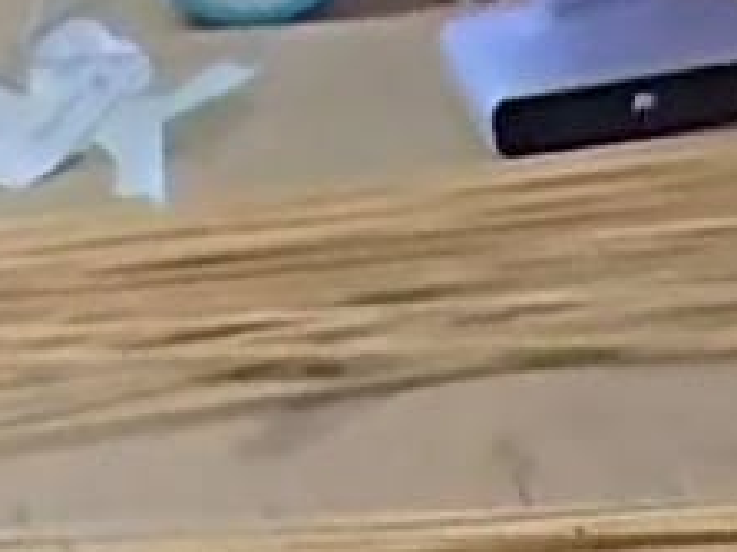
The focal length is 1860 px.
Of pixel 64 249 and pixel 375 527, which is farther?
pixel 64 249

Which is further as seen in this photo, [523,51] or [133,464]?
[523,51]

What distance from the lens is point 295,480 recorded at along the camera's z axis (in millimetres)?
552

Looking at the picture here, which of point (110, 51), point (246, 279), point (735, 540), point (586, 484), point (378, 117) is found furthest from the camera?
point (110, 51)

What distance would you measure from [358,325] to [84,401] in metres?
0.094

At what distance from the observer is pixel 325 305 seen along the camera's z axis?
0.632 m

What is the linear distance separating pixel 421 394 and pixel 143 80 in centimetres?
24.6

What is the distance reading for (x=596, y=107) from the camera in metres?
0.720

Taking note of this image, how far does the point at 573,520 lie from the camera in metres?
0.527

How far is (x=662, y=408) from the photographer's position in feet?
1.954

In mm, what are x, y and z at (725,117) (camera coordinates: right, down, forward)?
(136, -61, 725)

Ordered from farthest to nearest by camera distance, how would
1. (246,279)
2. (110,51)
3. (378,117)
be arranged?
(110,51) > (378,117) > (246,279)

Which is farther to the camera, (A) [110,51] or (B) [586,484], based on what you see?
(A) [110,51]

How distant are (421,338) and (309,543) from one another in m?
0.108

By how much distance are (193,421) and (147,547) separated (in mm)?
69

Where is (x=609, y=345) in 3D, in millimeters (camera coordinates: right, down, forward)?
(78, 22, 614)

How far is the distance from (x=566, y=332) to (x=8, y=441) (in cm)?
18.4

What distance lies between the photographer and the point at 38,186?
727mm

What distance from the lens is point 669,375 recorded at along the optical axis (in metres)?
0.605

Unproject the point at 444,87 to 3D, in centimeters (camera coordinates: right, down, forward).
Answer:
(3.0, -7.3, 72.7)

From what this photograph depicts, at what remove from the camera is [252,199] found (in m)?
0.680

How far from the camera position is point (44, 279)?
25.72 inches

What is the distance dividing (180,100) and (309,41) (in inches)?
2.63
